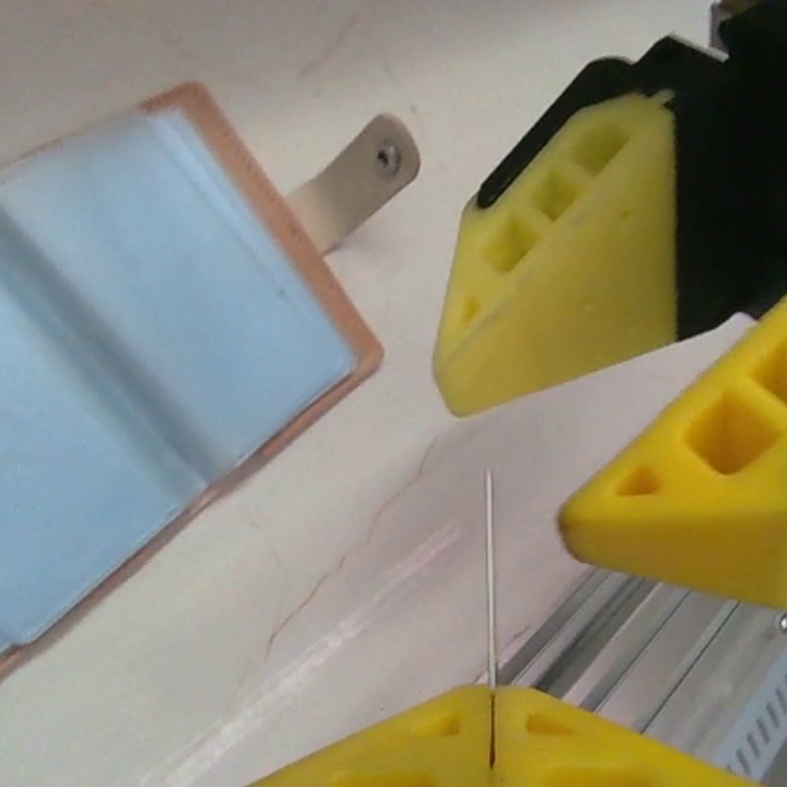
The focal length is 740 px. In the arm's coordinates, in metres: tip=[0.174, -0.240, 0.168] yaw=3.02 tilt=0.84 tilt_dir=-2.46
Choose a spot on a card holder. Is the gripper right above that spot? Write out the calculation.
Card holder: at (115, 315)
Where the gripper would land: (177, 622)
Offset right in the image ≈ -0.022 m
Offset up in the image ≈ 0.085 m
Image right, in the arm's axes = (cos(yaw), sin(yaw)) = (cos(3.02), sin(3.02)) = (-0.993, 0.121)
Image up, in the arm's axes = (-sin(yaw), cos(yaw)) = (-0.121, -0.993)
Move = offset right × image right + offset up × image up = -0.022 × (-0.993, 0.121) + 0.085 × (-0.121, -0.993) = (0.012, -0.087) m
Target = tip + move = (0.174, -0.240) + (0.012, -0.087) = (0.186, -0.327) m
Distance to move = √(0.012² + (-0.087)²) = 0.088 m
Lined up (within 0.02 m)? 0.088 ≥ 0.02, so no
